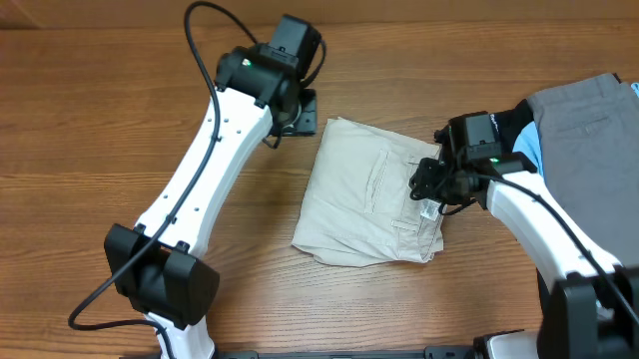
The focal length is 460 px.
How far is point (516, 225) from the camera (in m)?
0.552
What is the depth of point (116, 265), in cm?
44.6
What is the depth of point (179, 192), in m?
0.449
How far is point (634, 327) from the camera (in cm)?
45.7
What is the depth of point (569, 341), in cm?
43.3
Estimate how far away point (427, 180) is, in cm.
77.1
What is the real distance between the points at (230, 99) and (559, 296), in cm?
38.4
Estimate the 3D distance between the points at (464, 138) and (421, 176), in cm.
11.1
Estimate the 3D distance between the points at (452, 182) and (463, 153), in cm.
6.5
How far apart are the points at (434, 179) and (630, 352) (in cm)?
38.4
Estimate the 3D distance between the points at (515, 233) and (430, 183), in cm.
22.7
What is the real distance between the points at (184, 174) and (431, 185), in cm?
45.4
